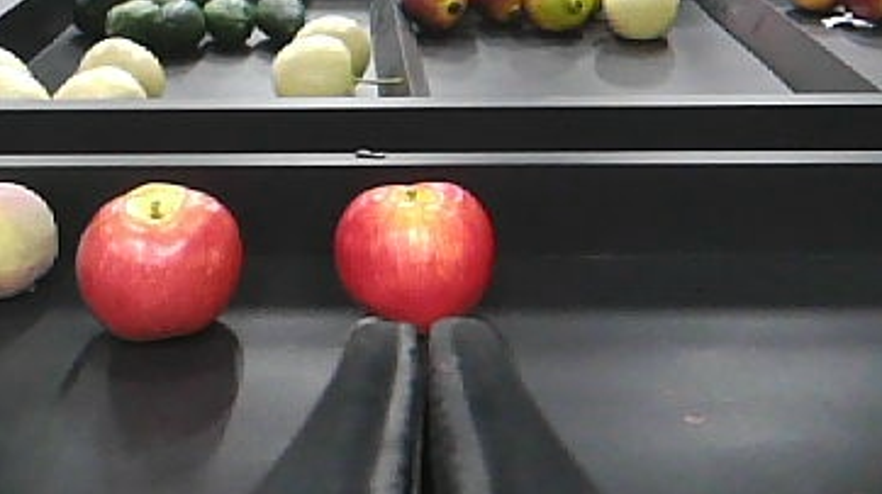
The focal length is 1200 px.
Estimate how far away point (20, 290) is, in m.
0.799
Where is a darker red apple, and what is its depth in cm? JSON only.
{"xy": [162, 256], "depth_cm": 70.0}
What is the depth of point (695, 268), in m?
0.831
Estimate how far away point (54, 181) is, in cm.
83.1
